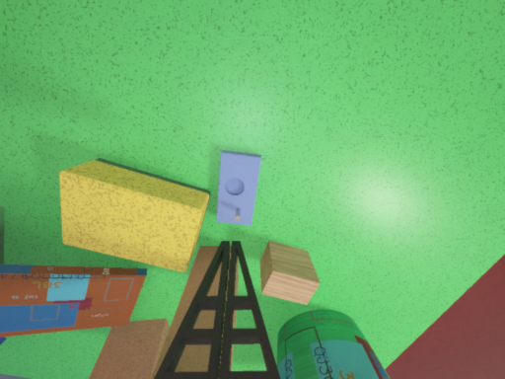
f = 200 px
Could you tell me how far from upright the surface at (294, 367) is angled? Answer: 4 degrees
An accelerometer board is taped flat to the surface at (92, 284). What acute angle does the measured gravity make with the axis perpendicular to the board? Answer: 22 degrees
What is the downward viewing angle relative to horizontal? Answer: 67 degrees
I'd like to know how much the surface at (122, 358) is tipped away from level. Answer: 74 degrees
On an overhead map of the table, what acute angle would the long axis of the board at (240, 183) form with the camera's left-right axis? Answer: 83 degrees
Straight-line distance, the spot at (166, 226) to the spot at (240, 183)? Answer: 71 mm
